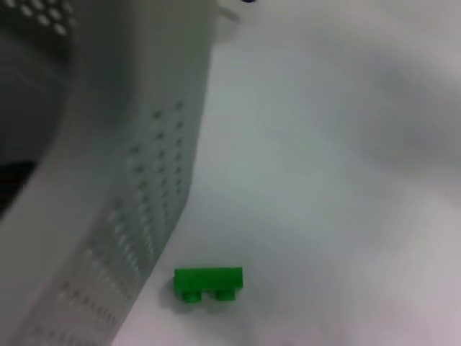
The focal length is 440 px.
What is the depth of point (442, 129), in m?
0.26
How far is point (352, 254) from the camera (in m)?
0.23
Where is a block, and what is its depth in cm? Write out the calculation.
Position in the image: (209, 283)
Endpoints: (173, 285), (243, 284)
Size in pixels = √((243 - 173)² + (285 - 284)²) = 70 px
Physical size ≈ 3.1 cm
Depth = focal length · physical size / size in pixels = 440 · 3.1 / 70 = 19.5 cm
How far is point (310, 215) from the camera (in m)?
0.23
